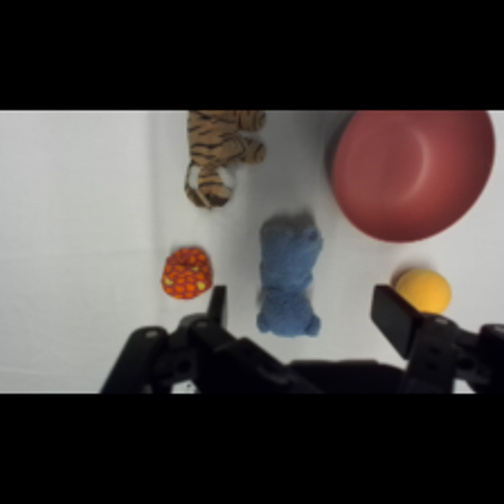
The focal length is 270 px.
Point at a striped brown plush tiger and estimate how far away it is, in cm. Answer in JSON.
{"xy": [217, 142], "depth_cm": 29.2}
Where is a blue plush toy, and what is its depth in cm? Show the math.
Pixel: (291, 253)
Opposite edges: (290, 223), (290, 336)
Apparent size = 336 − 223 = 113 px
Physical size ≈ 14.5 cm
Depth = focal length × physical size / apparent size = 270 × 14.5 / 113 = 34.6 cm
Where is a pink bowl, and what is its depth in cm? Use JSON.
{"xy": [399, 176], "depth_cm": 35.3}
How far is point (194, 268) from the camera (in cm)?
36.5
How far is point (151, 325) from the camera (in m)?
0.43
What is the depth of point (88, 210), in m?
0.38
